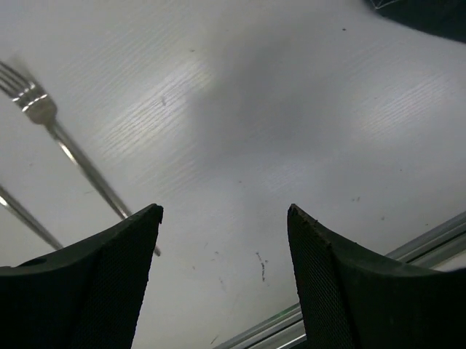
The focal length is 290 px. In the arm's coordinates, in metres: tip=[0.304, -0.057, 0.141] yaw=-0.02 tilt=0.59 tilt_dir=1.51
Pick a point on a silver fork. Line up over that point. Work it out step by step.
Silver fork: at (28, 94)
Where the gripper would land: (223, 156)
Gap right in the picture ≈ -0.170 m
Gap up in the picture ≈ 0.056 m
Picture right, in the arm's axes = (cos(yaw), sin(yaw)) = (cos(-0.02), sin(-0.02)) = (1.000, -0.020)
Picture up, in the arm's axes = (-sin(yaw), cos(yaw)) = (0.020, 1.000)
Move = gap right × picture right + gap up × picture up = -0.170 × (1.000, -0.020) + 0.056 × (0.020, 1.000) = (-0.169, 0.059) m
Target = tip + move = (0.304, -0.057) + (-0.169, 0.059) = (0.135, 0.002) m
Distance to move = √((-0.169)² + 0.059²) = 0.179 m
Lined up already (within 0.02 m)? 0.179 ≥ 0.02, so no
